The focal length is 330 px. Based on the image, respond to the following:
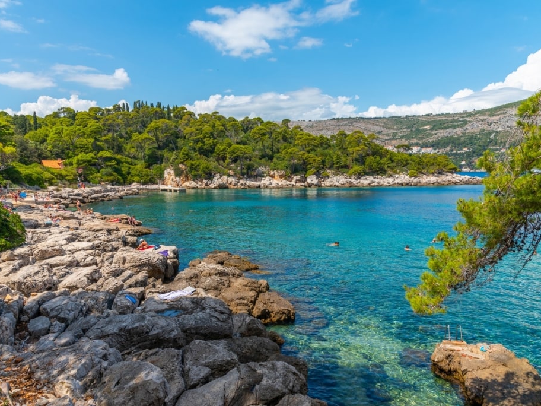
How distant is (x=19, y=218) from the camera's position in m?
20.7

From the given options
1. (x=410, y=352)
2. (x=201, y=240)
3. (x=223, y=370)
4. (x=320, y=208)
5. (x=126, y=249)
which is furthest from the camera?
(x=320, y=208)

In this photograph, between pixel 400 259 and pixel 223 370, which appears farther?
pixel 400 259

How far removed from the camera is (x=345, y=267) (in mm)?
21742

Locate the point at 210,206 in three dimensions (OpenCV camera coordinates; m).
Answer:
(-9.58, 0.64, 53.90)

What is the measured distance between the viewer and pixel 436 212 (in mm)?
45257

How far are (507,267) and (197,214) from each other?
35.1 m

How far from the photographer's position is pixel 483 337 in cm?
1268

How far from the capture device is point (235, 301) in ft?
47.5

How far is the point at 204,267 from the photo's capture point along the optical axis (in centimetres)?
1766

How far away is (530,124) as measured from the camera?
6881 mm

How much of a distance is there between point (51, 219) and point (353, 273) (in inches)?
1100

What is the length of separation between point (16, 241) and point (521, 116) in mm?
22902

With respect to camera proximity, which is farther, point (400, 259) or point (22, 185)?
point (22, 185)

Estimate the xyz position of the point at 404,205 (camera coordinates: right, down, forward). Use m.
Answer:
(22.06, 0.36, 54.43)

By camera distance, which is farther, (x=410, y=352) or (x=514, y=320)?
(x=514, y=320)

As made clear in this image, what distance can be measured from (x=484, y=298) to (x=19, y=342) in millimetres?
18886

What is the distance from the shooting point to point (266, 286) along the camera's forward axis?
639 inches

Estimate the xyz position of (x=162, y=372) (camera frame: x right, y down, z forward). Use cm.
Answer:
(-243, 382, 757)

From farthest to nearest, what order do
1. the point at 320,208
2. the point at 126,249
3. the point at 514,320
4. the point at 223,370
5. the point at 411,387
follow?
the point at 320,208, the point at 126,249, the point at 514,320, the point at 411,387, the point at 223,370

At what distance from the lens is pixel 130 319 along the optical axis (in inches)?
382

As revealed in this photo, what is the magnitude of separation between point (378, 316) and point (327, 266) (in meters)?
7.57

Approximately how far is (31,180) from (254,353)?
2654 inches
